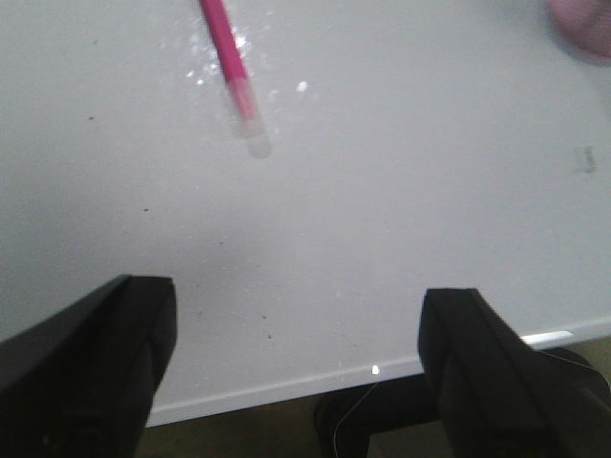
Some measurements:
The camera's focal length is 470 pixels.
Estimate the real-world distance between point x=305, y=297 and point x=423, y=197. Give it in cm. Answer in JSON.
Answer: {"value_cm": 9.6}
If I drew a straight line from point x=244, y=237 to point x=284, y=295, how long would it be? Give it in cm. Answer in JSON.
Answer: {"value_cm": 4.4}
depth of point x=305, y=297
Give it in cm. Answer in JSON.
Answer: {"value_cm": 28.5}
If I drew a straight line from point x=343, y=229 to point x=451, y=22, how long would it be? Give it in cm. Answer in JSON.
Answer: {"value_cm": 15.8}
